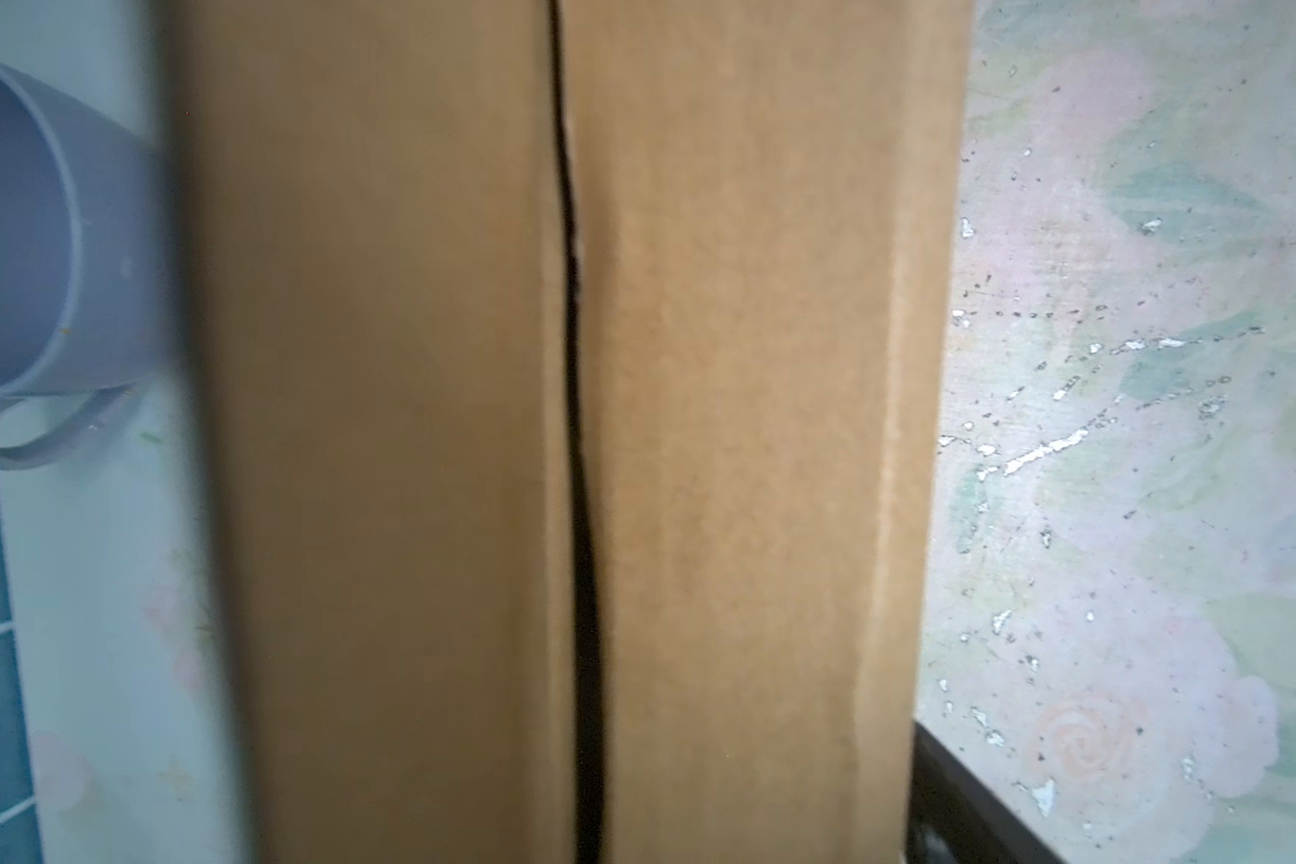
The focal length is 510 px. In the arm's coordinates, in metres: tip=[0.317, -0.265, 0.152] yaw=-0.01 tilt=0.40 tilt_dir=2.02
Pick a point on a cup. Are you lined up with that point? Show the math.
Cup: at (65, 183)
Where the gripper would land: (733, 522)
Offset right in the image ≈ -0.220 m
Offset up in the image ≈ 0.125 m
Image right, in the arm's axes = (cos(yaw), sin(yaw)) = (cos(-0.01), sin(-0.01)) = (1.000, -0.010)
Image up, in the arm's axes = (-sin(yaw), cos(yaw)) = (0.010, 1.000)
Move = offset right * image right + offset up * image up = -0.220 * (1.000, -0.010) + 0.125 * (0.010, 1.000) = (-0.219, 0.127) m
New position = tip + move = (0.317, -0.265) + (-0.219, 0.127) = (0.098, -0.138) m
Length of the move = sqrt((-0.219)^2 + 0.127^2) = 0.253 m
Lined up (within 0.02 m)? 0.253 >= 0.02, so no
